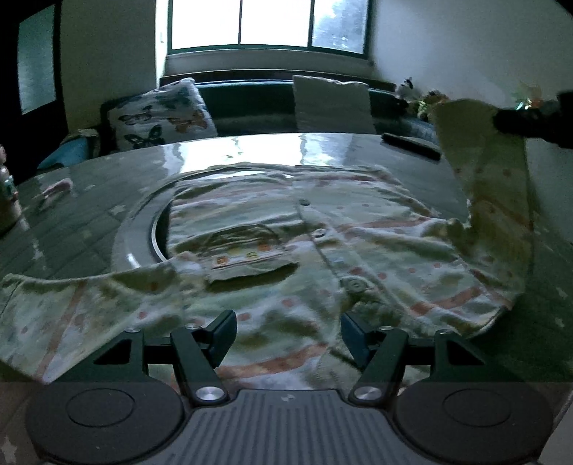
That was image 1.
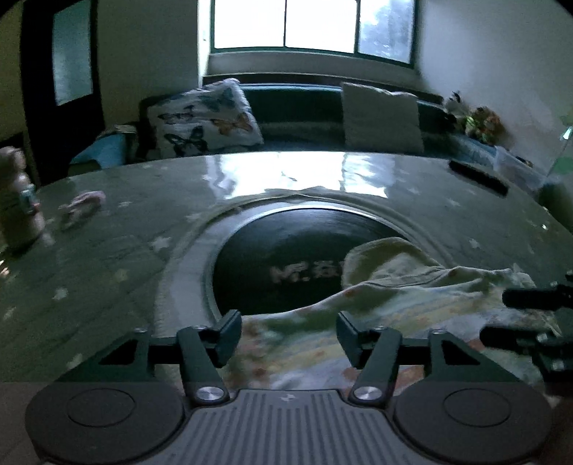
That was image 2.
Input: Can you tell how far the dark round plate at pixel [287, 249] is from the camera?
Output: 11.1 in.
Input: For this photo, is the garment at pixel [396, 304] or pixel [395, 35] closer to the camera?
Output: The garment at pixel [396, 304].
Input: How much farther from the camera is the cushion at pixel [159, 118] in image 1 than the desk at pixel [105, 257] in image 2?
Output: 44.6 in.
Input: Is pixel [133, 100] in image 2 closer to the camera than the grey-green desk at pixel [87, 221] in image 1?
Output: No.
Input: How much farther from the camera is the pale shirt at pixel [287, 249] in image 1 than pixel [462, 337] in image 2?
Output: 4.1 in.
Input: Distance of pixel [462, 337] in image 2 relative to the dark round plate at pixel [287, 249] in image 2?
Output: 7.4 in.
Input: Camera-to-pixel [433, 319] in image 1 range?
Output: 7.2 in.
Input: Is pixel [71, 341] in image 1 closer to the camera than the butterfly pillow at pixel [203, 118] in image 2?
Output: Yes.
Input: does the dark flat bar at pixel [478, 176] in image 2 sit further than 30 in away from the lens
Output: No.
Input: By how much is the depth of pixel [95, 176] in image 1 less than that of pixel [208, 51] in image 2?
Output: 61.8 in.
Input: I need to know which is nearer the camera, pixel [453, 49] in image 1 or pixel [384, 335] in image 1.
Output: Pixel [384, 335] in image 1.
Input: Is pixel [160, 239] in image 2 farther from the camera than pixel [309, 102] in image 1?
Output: No.
